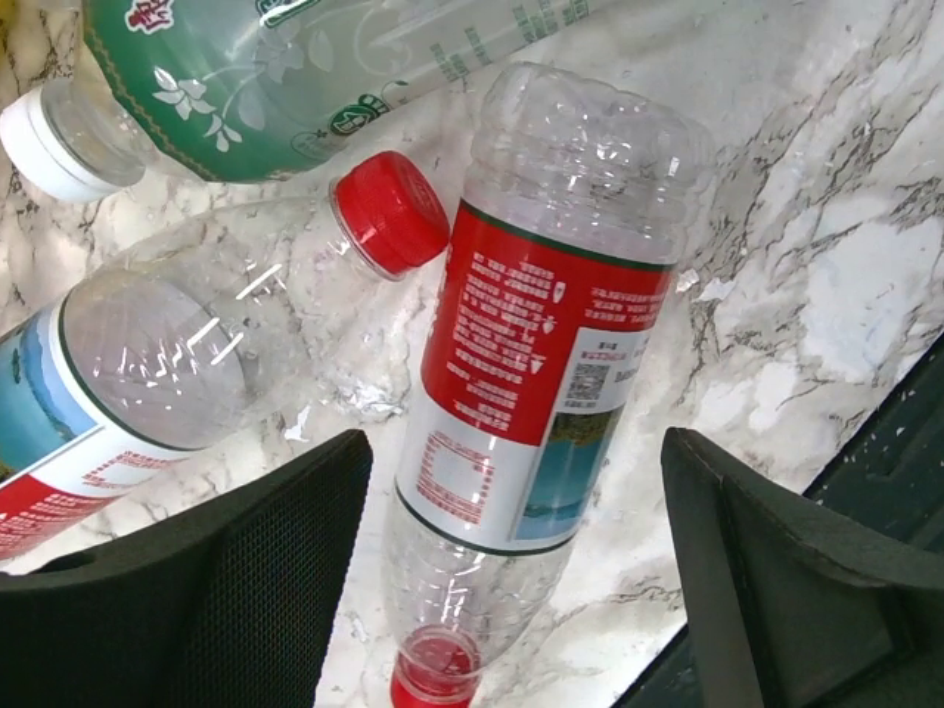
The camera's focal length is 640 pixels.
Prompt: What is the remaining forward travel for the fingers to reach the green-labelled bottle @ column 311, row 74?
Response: Approximately 61 millimeters.

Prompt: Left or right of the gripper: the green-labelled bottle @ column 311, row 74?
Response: That's left.

